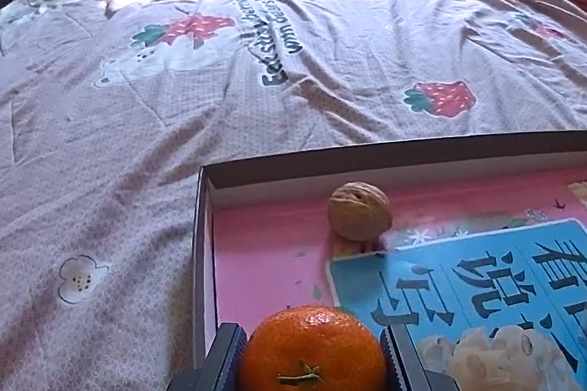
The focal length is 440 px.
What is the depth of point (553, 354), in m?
0.145
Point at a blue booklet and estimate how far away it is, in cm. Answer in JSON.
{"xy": [468, 274], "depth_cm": 22.2}
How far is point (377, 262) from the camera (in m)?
0.231
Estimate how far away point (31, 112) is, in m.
0.340
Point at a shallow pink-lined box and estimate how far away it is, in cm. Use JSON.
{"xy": [396, 153], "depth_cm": 26.7}
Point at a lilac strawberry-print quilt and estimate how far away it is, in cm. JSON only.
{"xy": [36, 196], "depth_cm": 26.1}
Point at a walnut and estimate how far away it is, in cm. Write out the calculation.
Pixel: (359, 208)
Opposite edges: (329, 200), (389, 229)
Size in pixels = √((389 − 329)² + (229 − 200)²) = 67 px
True size ≈ 3.6 cm
Distance from the camera = focal length × true size / size in pixels = 440 × 3.6 / 67 = 23.6 cm
